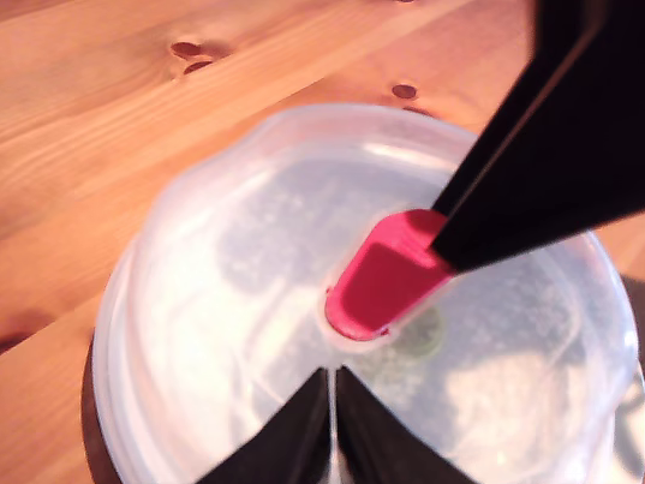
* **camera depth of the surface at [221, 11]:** 14.0 in
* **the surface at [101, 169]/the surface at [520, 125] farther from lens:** the surface at [101, 169]
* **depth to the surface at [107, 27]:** 12.9 in
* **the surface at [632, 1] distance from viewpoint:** 3.8 in
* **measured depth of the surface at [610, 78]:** 4.1 in
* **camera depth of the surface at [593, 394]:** 7.7 in
